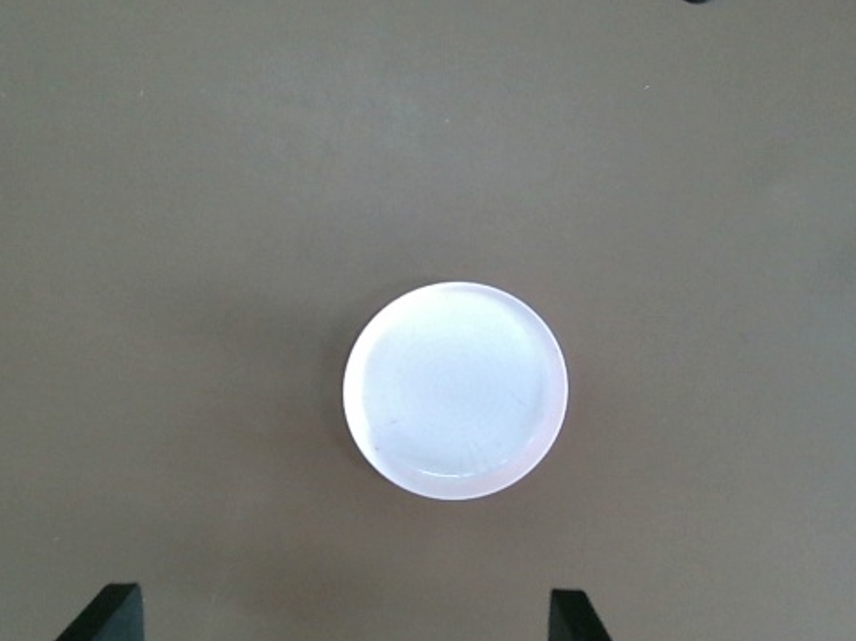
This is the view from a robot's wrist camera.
### What's the horizontal offset of the white plate at (456, 390) from the tool tip in this view? No need to be exact. Don't use digits.
Right six centimetres

### How far forward along the gripper's axis does the white plate at (456, 390) sit relative to the gripper's fingertips? No need to be exact. Don't use digits.
Forty-two centimetres

